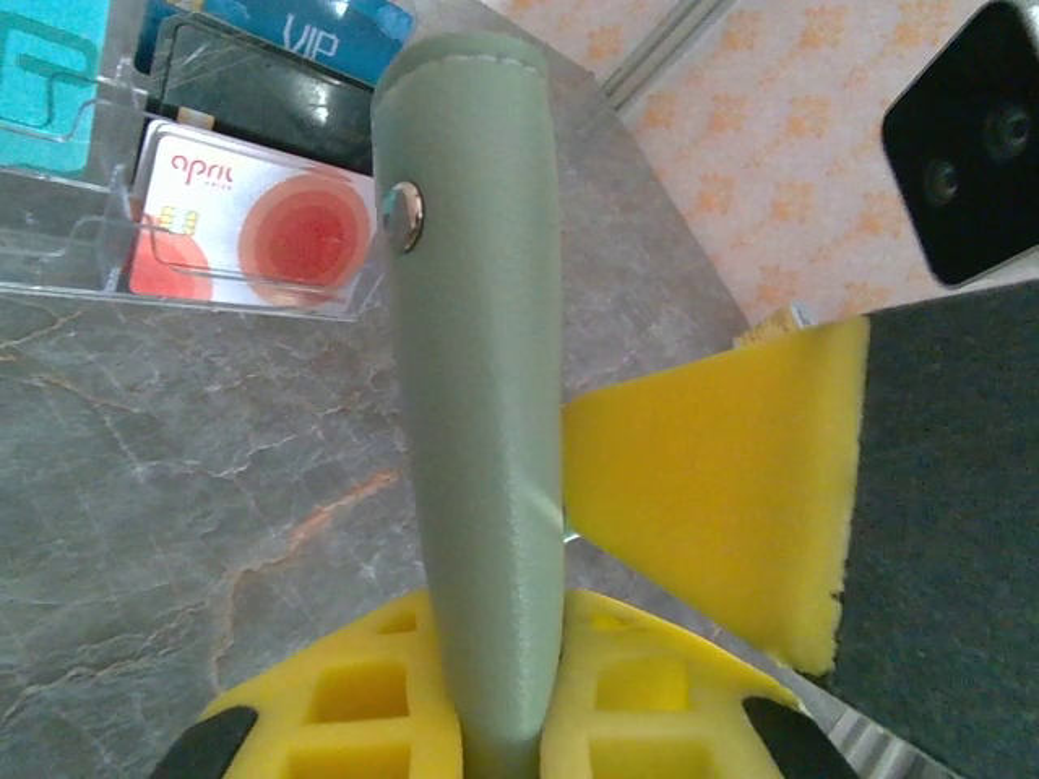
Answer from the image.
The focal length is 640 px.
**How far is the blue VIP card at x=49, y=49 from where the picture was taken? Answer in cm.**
17.6 centimeters

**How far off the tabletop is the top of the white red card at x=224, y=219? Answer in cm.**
5.2 centimeters

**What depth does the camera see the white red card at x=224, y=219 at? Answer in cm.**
21.9 centimeters

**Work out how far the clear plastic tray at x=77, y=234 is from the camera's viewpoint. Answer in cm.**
20.7 centimeters

